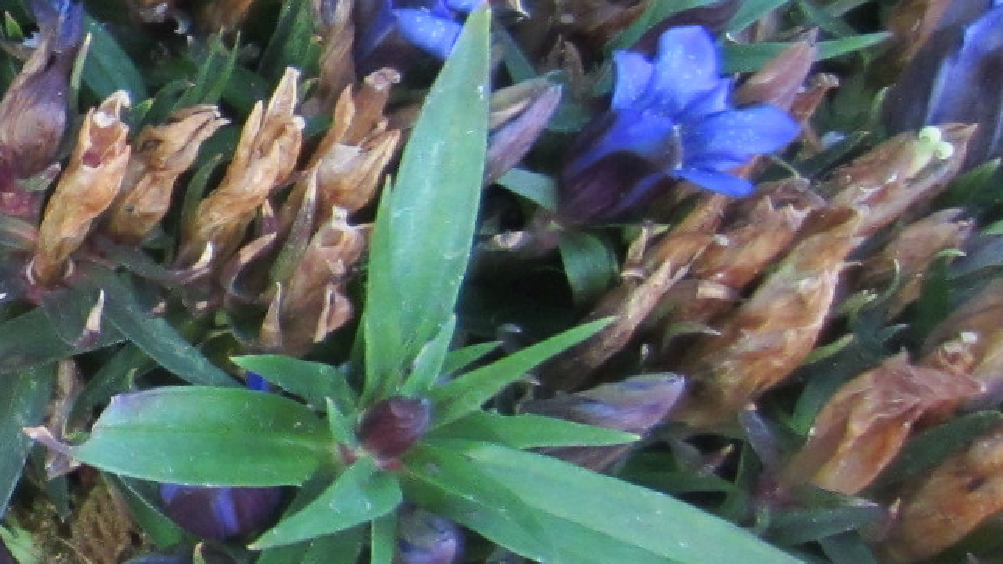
camera depth of the green leaf near column 659, row 552 - 17 centimetres
